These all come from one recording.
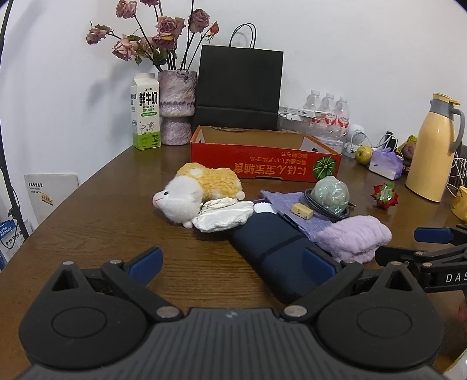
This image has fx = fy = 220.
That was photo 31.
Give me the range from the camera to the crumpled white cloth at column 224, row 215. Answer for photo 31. The image puts the crumpled white cloth at column 224, row 215 at a depth of 25.5cm.
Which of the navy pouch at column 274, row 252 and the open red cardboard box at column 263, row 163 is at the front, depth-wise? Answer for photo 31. From the camera's viewpoint, the closer of the navy pouch at column 274, row 252 and the open red cardboard box at column 263, row 163 is the navy pouch.
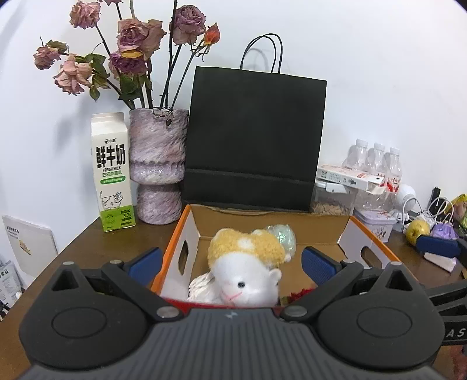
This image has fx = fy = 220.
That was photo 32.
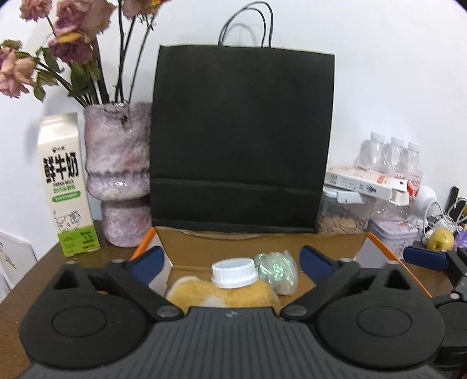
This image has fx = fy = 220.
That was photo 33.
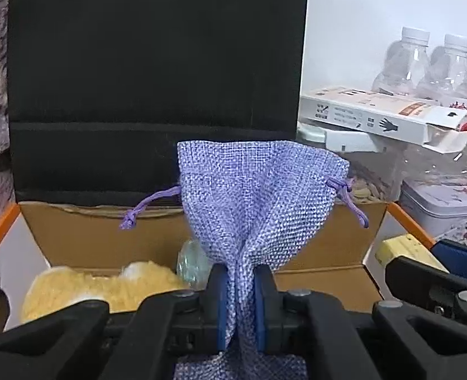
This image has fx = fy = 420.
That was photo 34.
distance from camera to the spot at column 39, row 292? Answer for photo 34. The spot at column 39, row 292 lies at roughly 19.0cm from the camera.
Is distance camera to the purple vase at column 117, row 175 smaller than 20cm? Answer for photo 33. nope
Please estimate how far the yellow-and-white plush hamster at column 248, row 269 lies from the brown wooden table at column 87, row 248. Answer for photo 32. The distance of the yellow-and-white plush hamster at column 248, row 269 from the brown wooden table at column 87, row 248 is about 30.7cm.
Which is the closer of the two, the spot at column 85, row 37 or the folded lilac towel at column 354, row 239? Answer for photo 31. From the camera's viewpoint, the closer of the spot at column 85, row 37 and the folded lilac towel at column 354, row 239 is the folded lilac towel at column 354, row 239.
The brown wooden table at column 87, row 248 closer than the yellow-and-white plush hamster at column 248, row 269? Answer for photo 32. nope
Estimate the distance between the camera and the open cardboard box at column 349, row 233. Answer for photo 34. The open cardboard box at column 349, row 233 sits 36.1cm from the camera.
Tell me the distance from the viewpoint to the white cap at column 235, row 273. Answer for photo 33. The distance between the lens and the white cap at column 235, row 273 is 11.7cm.
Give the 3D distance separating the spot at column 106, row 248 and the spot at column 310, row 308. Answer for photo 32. The vector from the spot at column 106, row 248 to the spot at column 310, row 308 has a length of 38.2cm.
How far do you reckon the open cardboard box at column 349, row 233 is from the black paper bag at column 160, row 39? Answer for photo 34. In the real scene, the open cardboard box at column 349, row 233 and the black paper bag at column 160, row 39 are separated by 23.1cm, point to point.
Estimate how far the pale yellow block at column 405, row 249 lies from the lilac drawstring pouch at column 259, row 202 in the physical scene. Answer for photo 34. Between the lilac drawstring pouch at column 259, row 202 and the pale yellow block at column 405, row 249, the distance is 6.9cm.
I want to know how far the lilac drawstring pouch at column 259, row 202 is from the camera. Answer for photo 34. The lilac drawstring pouch at column 259, row 202 lies at roughly 17.7cm from the camera.
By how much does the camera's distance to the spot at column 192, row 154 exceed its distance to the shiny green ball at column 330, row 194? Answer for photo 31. The depth of the spot at column 192, row 154 minus the depth of the shiny green ball at column 330, row 194 comes out to 10.7cm.
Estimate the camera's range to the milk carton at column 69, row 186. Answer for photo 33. The milk carton at column 69, row 186 is at a depth of 26.4cm.
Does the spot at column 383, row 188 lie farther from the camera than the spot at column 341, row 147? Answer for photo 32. nope
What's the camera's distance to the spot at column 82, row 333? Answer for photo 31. The z-distance from the camera to the spot at column 82, row 333 is 4.0cm.
